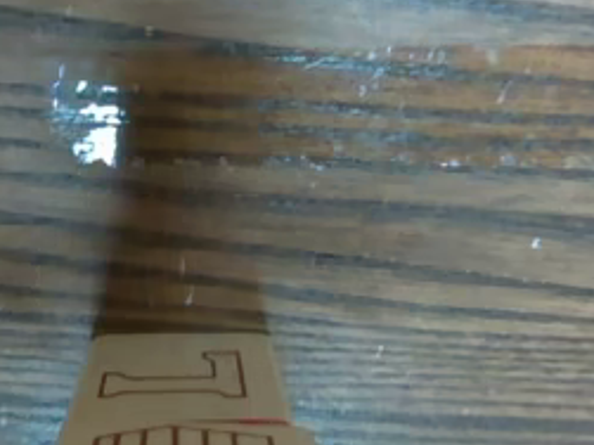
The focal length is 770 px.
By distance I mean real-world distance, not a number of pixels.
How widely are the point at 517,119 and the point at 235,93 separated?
4.2cm

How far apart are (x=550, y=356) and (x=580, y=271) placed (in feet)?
0.05

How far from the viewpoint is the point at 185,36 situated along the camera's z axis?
4.45 inches

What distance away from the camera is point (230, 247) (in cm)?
12.0

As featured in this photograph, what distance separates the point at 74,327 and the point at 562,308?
78mm

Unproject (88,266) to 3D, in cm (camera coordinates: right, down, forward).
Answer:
(-3.3, 0.7, 11.8)

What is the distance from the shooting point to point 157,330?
122 millimetres

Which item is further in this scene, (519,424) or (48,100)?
(519,424)

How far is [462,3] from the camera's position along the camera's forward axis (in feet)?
0.39

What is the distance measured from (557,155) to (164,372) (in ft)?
0.22

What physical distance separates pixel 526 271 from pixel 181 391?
6.0 centimetres

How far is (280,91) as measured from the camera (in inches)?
4.58

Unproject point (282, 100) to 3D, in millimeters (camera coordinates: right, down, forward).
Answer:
(-3, -18, 117)

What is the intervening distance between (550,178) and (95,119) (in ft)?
0.23

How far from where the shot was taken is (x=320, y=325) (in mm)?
125

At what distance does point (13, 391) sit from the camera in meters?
0.12

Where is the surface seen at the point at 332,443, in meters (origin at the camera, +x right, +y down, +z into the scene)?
(0.006, 0.037, 0.130)

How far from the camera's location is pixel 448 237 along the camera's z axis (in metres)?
0.12

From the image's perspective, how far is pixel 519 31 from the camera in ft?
0.39
